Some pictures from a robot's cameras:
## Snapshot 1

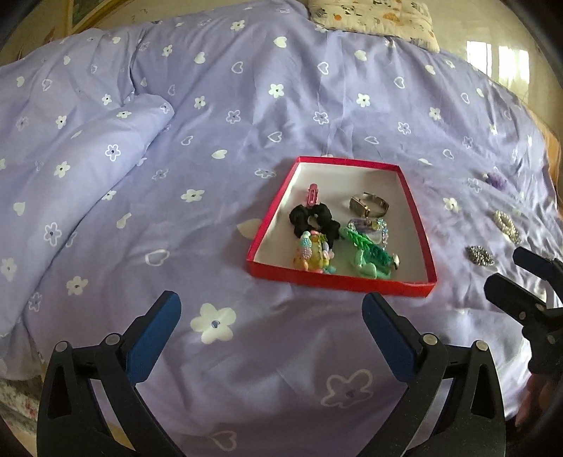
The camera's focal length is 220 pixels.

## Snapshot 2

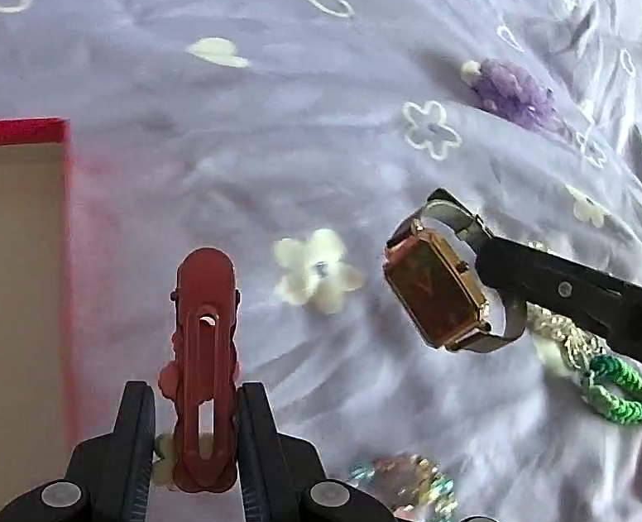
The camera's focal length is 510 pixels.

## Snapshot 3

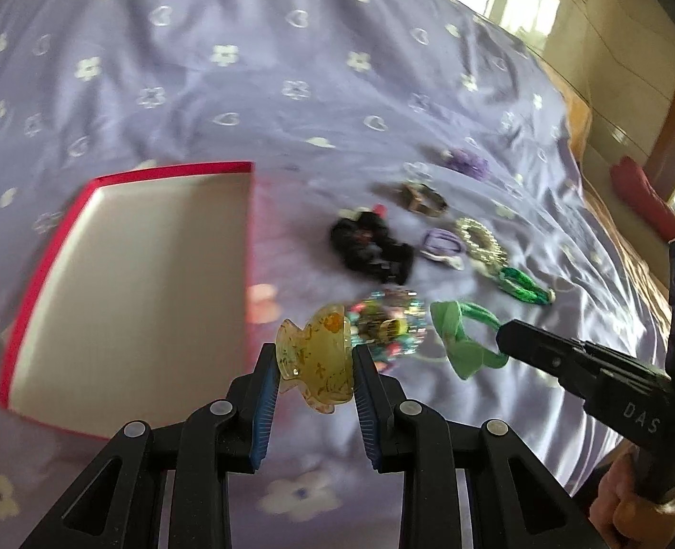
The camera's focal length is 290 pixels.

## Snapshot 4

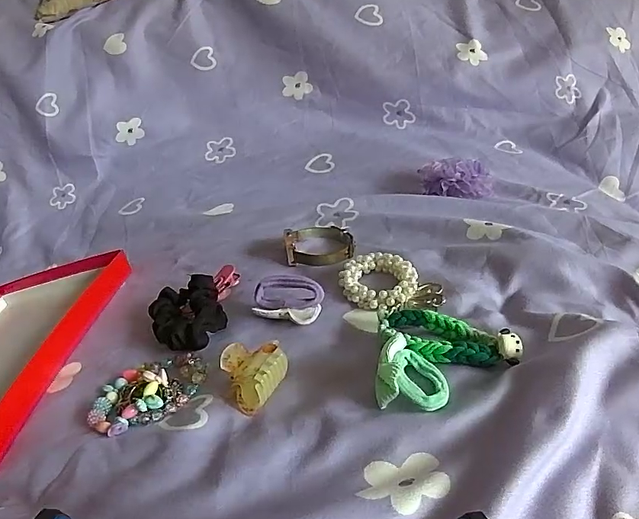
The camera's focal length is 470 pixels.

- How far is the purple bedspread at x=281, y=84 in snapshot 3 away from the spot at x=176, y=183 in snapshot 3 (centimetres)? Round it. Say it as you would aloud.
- Twenty-seven centimetres.
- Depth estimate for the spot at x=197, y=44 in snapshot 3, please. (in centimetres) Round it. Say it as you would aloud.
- Thirty-two centimetres.
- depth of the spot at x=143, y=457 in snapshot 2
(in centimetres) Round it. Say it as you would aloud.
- Nine centimetres.
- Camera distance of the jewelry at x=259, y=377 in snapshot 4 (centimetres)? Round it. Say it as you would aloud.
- Twenty-five centimetres.
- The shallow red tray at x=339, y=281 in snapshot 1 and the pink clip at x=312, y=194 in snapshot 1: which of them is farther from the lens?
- The pink clip.
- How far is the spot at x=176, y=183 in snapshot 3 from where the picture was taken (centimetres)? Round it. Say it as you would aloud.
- Twenty-nine centimetres.
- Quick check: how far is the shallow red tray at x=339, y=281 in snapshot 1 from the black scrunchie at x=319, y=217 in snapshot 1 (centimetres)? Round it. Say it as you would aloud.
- Eleven centimetres.
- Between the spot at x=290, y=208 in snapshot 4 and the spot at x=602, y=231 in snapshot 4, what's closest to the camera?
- The spot at x=602, y=231 in snapshot 4.
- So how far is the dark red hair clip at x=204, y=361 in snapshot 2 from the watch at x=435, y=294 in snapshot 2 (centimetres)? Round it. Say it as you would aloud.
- Seven centimetres.
